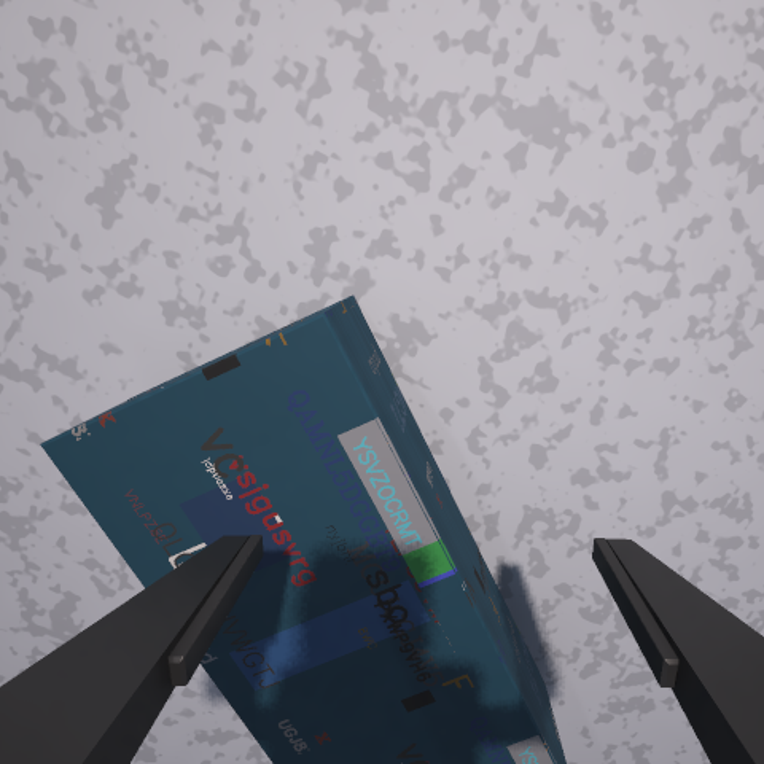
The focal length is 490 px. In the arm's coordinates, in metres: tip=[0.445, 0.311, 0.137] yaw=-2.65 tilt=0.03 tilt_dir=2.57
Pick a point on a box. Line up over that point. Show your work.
Box: pixel (344, 561)
Going straight down, the gripper lands at: (428, 413)
Offset right in the image ≈ -0.023 m
Offset up in the image ≈ -0.026 m
Image right, in the arm's axes = (cos(yaw), sin(yaw)) = (cos(-2.65), sin(-2.65)) = (-0.882, -0.472)
Image up, in the arm's axes = (-sin(yaw), cos(yaw)) = (0.472, -0.882)
Move = offset right × image right + offset up × image up = -0.023 × (-0.882, -0.472) + (-0.026) × (0.472, -0.882) = (0.008, 0.034) m
New position = tip + move = (0.445, 0.311) + (0.008, 0.034) = (0.453, 0.345) m
Length of the move = √(0.008² + 0.034²) = 0.035 m
Already lined up (within 0.02 m)? 0.035 ≥ 0.02, so no
